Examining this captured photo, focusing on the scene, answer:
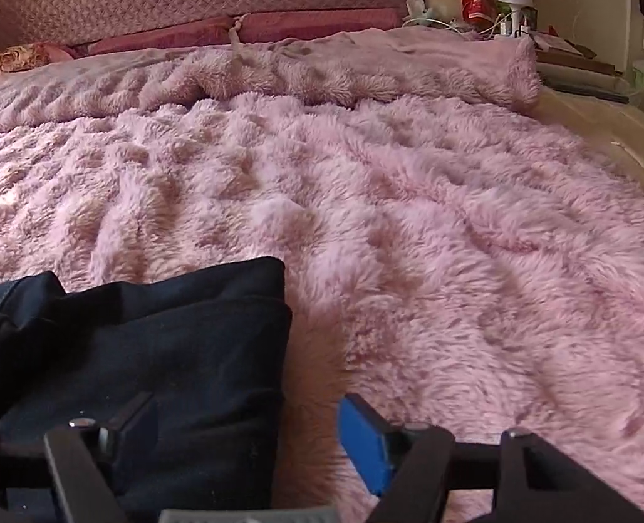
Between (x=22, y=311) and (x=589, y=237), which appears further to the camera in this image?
(x=589, y=237)

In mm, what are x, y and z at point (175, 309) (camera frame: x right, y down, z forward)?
(-69, 23, 214)

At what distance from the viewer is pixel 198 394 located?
175 mm

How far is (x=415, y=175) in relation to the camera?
377mm

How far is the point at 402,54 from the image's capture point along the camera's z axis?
2.755 feet

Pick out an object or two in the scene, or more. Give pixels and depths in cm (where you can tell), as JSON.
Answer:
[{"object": "pants", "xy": [143, 346], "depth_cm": 20.2}, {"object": "cluttered nightstand", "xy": [494, 7]}]

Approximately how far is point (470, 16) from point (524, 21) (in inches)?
11.89

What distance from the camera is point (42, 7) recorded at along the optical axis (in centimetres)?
161.2

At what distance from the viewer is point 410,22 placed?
154.7cm

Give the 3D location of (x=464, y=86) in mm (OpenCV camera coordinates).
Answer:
(228, -271, 677)

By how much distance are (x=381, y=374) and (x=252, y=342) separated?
0.229ft

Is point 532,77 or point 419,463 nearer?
point 419,463

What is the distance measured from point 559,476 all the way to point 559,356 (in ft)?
0.557

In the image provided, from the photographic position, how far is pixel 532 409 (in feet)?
0.629

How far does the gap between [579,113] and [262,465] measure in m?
0.972

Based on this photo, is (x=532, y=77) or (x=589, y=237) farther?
(x=532, y=77)

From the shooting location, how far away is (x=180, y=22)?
5.451 ft

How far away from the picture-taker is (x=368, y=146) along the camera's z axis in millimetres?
438
